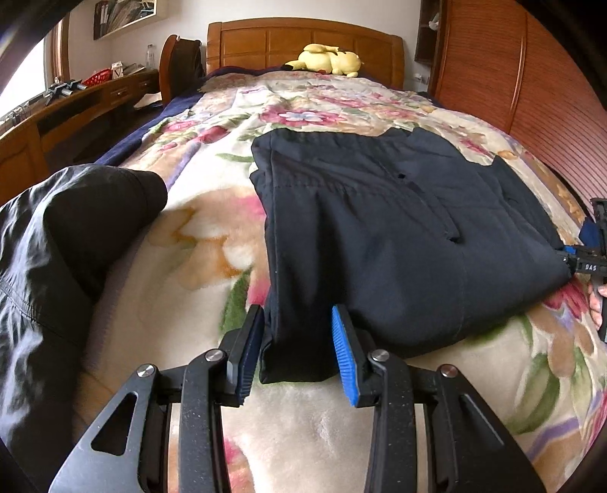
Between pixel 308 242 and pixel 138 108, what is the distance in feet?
4.767

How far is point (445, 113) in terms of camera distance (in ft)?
2.552

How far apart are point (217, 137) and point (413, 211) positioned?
1.234 ft

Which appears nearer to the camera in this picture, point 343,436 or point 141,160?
point 343,436

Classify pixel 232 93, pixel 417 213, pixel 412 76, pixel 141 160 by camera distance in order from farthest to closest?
pixel 412 76, pixel 232 93, pixel 141 160, pixel 417 213

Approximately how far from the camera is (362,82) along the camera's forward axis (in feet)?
3.638

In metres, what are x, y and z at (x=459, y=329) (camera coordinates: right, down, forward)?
(0.096, 0.045, 0.110)

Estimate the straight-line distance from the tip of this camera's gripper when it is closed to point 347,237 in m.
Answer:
0.054

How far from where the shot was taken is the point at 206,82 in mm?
1008

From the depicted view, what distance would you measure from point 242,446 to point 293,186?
163 millimetres

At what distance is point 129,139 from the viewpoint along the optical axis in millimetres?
416

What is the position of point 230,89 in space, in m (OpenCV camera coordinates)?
(-0.320, -0.783, 0.875)

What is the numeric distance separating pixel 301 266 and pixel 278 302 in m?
0.023

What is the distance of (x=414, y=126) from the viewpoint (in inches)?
21.34

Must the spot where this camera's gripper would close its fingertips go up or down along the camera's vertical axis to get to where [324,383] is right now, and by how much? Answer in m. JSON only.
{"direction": "down", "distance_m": 0.040}

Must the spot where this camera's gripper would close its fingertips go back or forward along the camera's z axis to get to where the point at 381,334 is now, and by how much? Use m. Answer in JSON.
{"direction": "back", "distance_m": 0.020}

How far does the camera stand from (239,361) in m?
0.072

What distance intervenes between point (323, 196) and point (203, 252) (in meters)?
0.108

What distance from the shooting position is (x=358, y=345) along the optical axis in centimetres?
8.1

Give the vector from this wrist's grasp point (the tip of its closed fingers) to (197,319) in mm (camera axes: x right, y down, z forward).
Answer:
(-66, 9, 12)

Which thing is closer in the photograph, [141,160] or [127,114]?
[141,160]

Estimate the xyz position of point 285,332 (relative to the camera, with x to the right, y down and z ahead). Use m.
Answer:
(-0.006, 0.035, 0.103)

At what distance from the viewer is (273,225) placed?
0.428 ft

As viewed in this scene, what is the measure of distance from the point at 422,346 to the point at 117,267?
243 millimetres

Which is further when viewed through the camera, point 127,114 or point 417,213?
point 127,114

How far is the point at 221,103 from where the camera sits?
26.63 inches

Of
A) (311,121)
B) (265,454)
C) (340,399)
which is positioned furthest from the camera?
(311,121)
